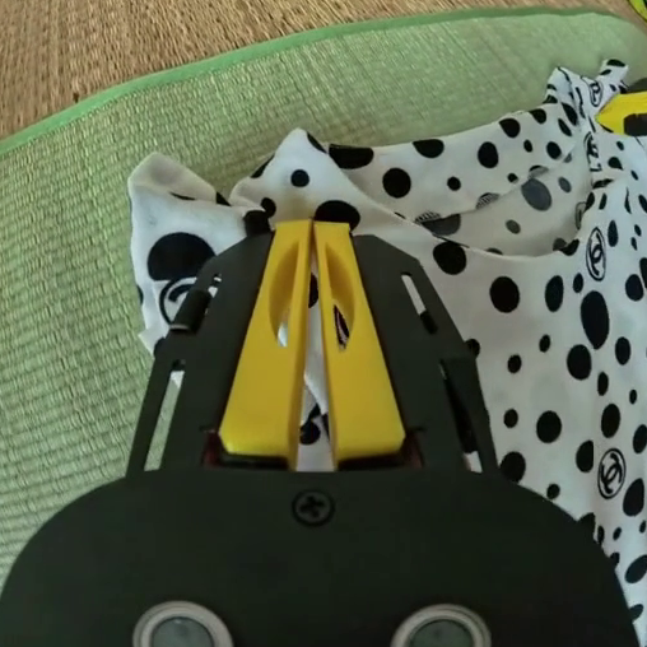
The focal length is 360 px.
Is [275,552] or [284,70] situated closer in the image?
[275,552]

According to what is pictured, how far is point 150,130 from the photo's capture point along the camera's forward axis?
0.661 ft

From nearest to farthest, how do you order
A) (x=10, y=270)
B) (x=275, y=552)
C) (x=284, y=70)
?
1. (x=275, y=552)
2. (x=10, y=270)
3. (x=284, y=70)

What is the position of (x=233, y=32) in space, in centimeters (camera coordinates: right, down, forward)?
(-7.6, -23.4, 22.1)

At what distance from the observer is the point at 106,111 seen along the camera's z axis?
0.20 meters

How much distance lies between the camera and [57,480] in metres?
0.18

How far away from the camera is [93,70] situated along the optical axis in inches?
7.83

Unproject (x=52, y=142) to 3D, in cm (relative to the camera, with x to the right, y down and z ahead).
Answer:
(-20.0, -12.0, 19.1)

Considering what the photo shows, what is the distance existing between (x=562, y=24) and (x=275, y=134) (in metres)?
0.44

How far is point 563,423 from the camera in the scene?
0.708ft

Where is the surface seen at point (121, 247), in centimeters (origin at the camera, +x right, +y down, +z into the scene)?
(-12.5, -4.1, 19.6)

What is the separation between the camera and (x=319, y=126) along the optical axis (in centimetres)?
22.1

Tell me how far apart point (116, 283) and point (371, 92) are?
0.740 ft

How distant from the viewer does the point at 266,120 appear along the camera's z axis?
216 millimetres

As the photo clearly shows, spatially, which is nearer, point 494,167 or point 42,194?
point 42,194

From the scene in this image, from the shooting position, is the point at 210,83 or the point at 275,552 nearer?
the point at 275,552

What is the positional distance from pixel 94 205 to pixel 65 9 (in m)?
0.24

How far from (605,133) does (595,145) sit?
0.03m

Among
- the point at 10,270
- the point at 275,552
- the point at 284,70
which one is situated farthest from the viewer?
the point at 284,70

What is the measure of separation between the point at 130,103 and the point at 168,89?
0.03 metres

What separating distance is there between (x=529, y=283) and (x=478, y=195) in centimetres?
7.3

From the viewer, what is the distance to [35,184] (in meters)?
0.19

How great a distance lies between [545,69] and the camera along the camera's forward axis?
0.27 m
